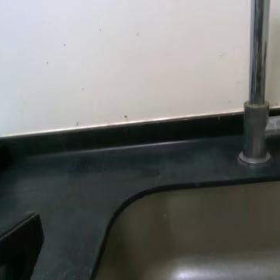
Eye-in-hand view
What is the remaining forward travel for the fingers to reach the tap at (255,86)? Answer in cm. about 28.6 cm
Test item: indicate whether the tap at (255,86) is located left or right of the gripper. right
